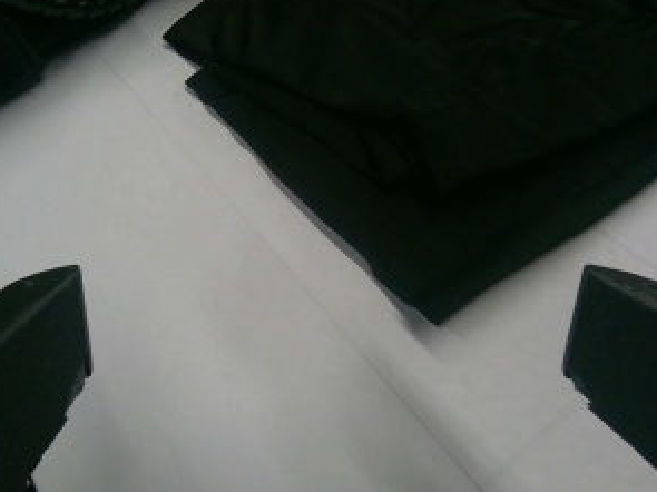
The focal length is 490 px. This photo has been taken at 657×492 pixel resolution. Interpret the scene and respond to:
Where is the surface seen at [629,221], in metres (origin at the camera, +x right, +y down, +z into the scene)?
(0.104, -0.008, 0.179)

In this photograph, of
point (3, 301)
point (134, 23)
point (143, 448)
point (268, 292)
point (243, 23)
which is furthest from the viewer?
point (134, 23)

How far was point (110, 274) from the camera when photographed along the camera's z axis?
0.182 meters

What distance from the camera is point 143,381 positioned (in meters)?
0.160

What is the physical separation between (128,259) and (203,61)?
0.361 feet

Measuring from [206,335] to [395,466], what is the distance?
0.075 meters

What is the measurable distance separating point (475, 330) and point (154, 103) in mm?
177

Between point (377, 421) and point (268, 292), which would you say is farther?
point (268, 292)

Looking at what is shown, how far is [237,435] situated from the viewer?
149mm

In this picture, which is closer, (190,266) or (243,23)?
(190,266)

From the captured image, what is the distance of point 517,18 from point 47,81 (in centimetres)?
23.2

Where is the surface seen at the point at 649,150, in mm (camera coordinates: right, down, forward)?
(111, -33, 180)

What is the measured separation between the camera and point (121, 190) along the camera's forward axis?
8.00 inches

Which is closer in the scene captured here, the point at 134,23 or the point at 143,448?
the point at 143,448

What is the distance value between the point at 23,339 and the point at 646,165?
19.6cm

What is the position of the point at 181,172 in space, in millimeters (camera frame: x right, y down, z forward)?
(-64, -32, 206)

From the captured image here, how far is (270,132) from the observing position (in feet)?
0.674

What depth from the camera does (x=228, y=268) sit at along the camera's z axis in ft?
0.590

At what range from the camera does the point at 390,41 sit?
0.693 feet

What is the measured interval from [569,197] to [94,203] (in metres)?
0.184

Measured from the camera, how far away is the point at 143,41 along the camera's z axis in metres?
0.255

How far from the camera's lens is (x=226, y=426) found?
151 millimetres

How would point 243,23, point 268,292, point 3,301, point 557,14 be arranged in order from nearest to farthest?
1. point 3,301
2. point 268,292
3. point 557,14
4. point 243,23
